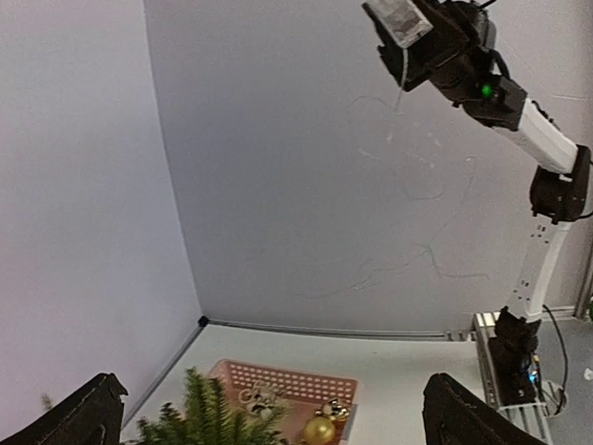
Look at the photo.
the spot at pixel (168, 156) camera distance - 836 millimeters
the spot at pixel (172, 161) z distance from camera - 839 millimeters
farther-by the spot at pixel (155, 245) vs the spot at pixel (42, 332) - 322 millimeters
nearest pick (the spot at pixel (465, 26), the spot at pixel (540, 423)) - the spot at pixel (465, 26)
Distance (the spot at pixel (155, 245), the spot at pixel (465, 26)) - 753 millimeters
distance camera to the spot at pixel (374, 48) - 644 millimeters
